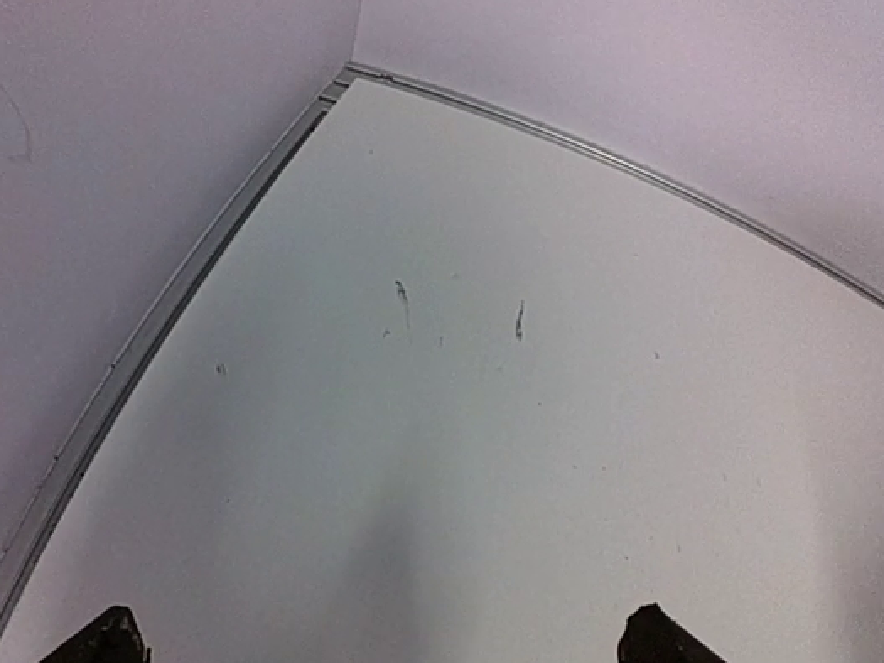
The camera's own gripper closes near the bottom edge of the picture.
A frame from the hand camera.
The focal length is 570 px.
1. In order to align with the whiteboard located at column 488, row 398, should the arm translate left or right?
right
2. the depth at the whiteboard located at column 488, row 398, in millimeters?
261mm
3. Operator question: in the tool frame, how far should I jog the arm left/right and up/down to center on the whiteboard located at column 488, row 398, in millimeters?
right by 45mm, down by 45mm
